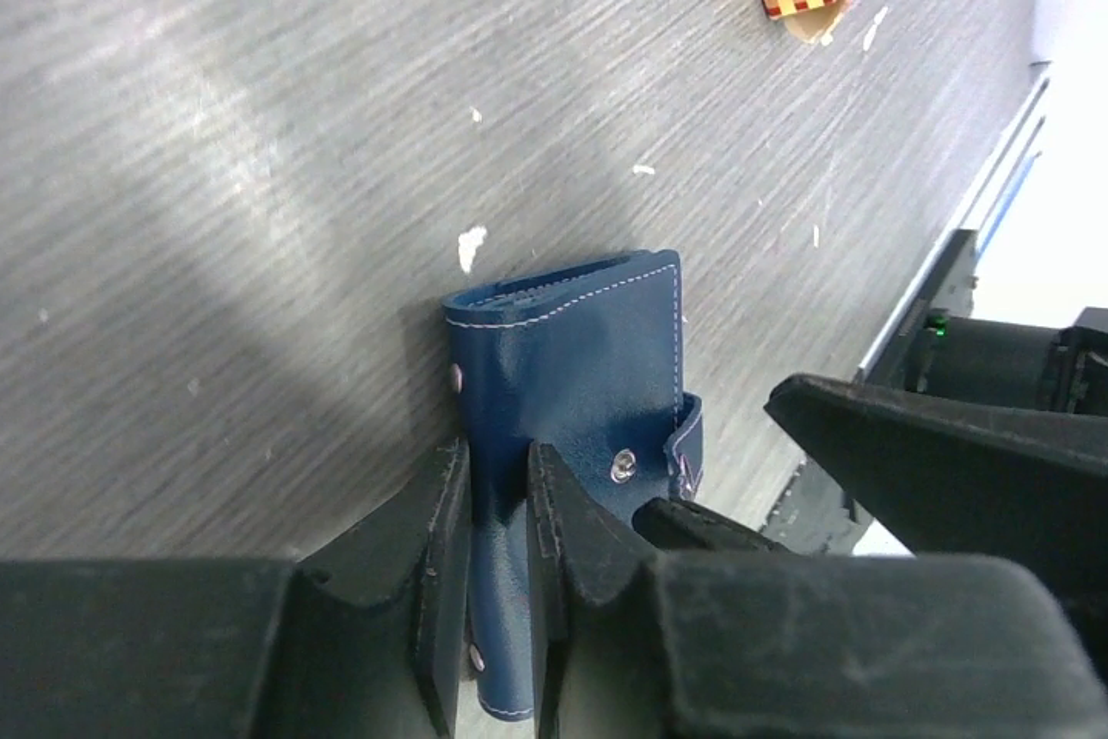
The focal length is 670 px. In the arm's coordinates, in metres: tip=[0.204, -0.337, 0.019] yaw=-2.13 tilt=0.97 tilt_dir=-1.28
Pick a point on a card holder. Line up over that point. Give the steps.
Card holder: pixel (565, 337)
Going straight down, the gripper lands at: (490, 452)
Error right in the picture ≈ 0.012 m
Error up in the picture ≈ 0.026 m
Picture right, in the arm's axes = (cos(yaw), sin(yaw)) = (cos(-2.13), sin(-2.13)) = (-0.531, -0.848)
Picture up, in the arm's axes = (-sin(yaw), cos(yaw)) = (0.848, -0.531)
Move = error right × picture right + error up × picture up = 0.012 × (-0.531, -0.848) + 0.026 × (0.848, -0.531) = (0.016, -0.024) m
New position = tip + move = (0.204, -0.337) + (0.016, -0.024) = (0.220, -0.361) m
Distance to move = √(0.016² + (-0.024)²) = 0.029 m
Lined up already (within 0.02 m)? 0.029 ≥ 0.02, so no
